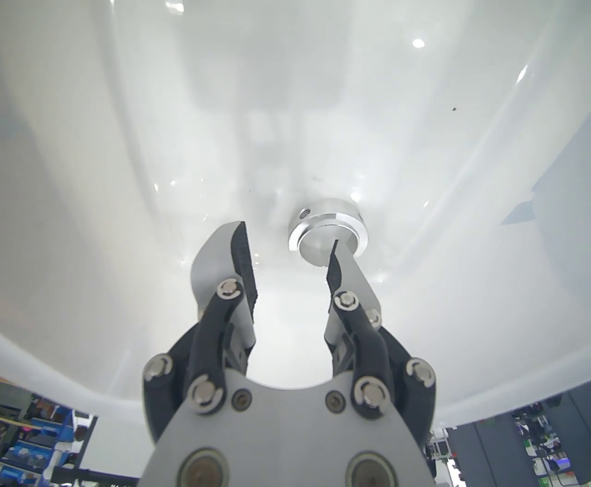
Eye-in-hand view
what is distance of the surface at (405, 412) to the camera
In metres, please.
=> 0.060
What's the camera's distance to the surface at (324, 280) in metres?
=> 0.182
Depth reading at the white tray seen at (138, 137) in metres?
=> 0.107
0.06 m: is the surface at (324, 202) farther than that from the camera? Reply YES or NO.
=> YES.
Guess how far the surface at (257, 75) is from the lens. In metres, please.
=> 0.090
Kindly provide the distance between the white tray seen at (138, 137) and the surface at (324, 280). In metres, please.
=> 0.153
